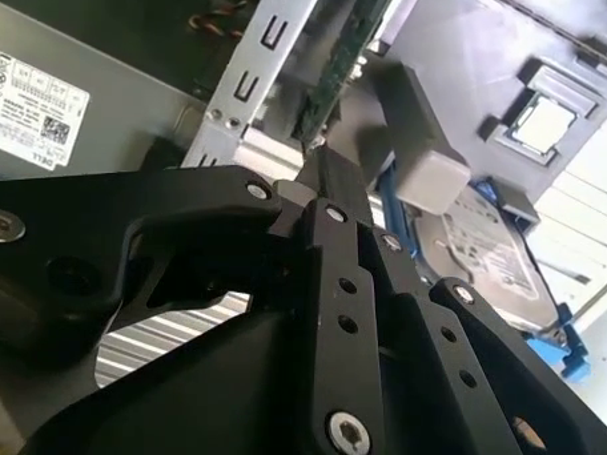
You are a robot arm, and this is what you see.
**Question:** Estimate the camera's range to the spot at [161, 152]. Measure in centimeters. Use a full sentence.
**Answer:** The estimated depth of the spot at [161, 152] from the camera is 21 centimeters.

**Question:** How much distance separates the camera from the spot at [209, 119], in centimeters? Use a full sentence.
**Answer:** Relative to the camera, the spot at [209, 119] sits at a depth of 19 centimeters.

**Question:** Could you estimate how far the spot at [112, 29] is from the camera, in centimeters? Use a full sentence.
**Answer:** In camera coordinates, the spot at [112, 29] has a depth of 22 centimeters.

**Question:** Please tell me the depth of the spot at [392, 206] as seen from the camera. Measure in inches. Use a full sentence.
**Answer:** In camera coordinates, the spot at [392, 206] has a depth of 13 inches.

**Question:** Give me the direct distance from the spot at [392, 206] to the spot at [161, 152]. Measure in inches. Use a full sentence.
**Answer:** Measured point to point, the spot at [392, 206] and the spot at [161, 152] are 6 inches apart.

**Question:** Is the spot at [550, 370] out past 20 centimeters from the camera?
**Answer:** no

